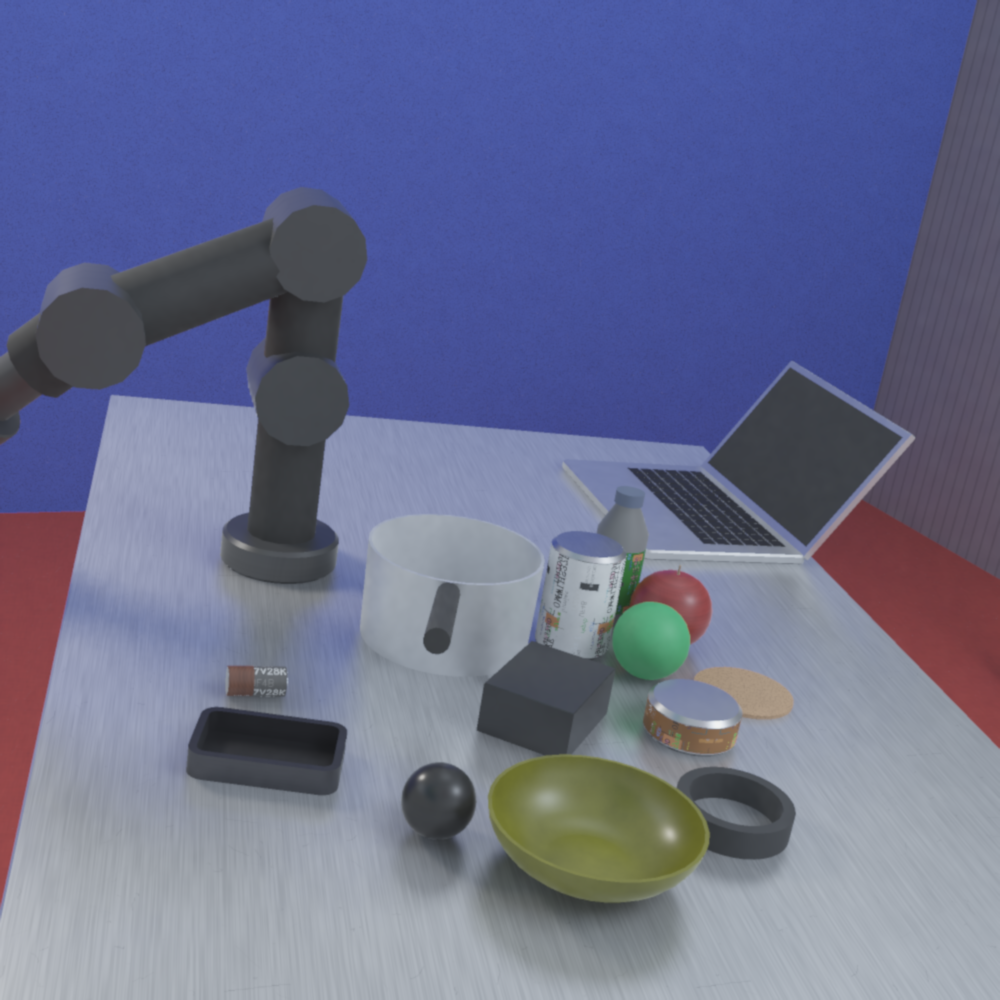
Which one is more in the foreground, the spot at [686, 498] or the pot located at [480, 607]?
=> The pot located at [480, 607].
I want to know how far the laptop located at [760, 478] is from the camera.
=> About 1.9 m.
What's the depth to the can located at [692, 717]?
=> About 1.2 m.
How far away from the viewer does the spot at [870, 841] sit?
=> About 1.1 m.
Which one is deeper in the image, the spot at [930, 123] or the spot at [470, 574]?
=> The spot at [930, 123].
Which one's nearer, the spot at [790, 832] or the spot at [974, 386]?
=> The spot at [790, 832].
